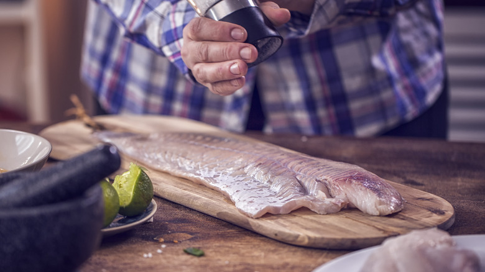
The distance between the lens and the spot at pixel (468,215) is 29 in.
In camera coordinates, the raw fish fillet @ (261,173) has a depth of 32 in.
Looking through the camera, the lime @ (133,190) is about 27 in away.
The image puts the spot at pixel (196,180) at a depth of 32 in.
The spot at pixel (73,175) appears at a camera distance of 22 in.
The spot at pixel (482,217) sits 29 in from the camera.
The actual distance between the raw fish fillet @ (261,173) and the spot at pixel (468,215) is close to 9 in.
